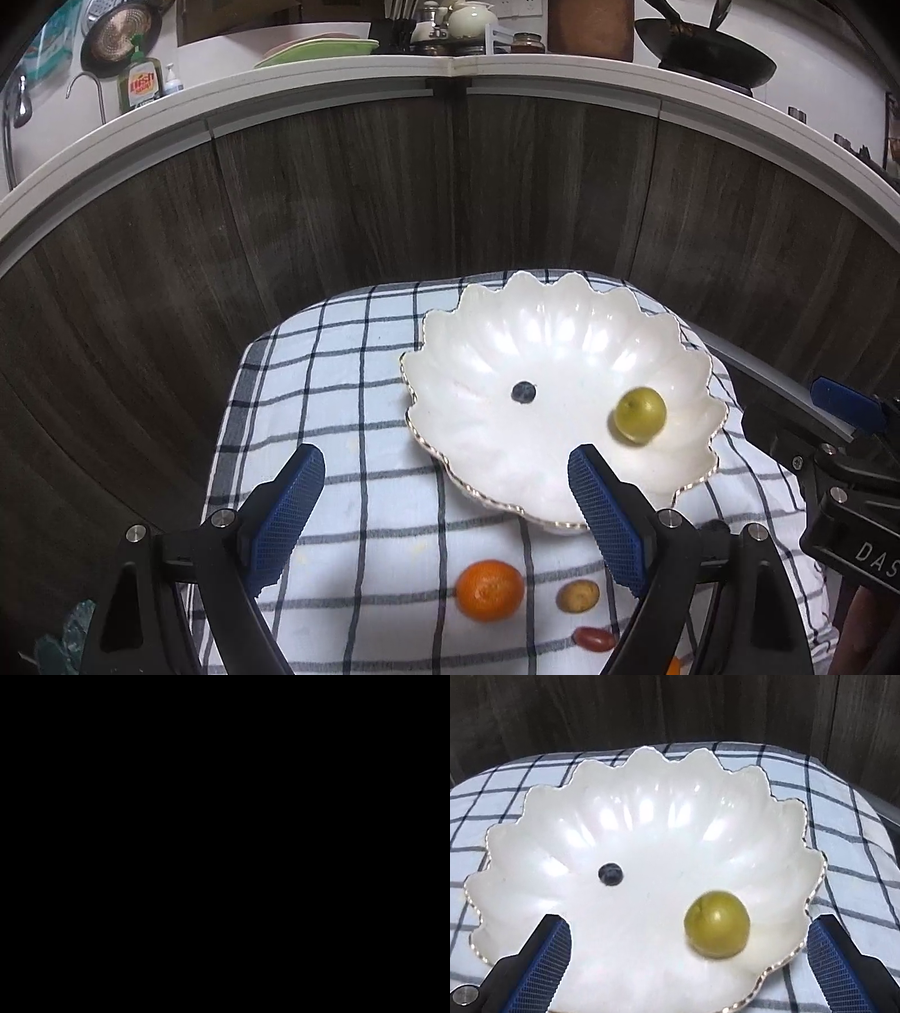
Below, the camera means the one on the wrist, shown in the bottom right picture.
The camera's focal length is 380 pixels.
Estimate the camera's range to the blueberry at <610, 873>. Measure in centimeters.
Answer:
approx. 33 centimeters
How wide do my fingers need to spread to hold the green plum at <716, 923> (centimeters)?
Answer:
approx. 5 centimeters
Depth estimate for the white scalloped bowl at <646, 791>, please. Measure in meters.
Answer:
approx. 0.38 meters
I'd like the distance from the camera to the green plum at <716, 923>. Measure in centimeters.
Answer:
approx. 25 centimeters
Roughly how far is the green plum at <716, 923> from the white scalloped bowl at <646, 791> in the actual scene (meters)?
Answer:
approx. 0.18 meters
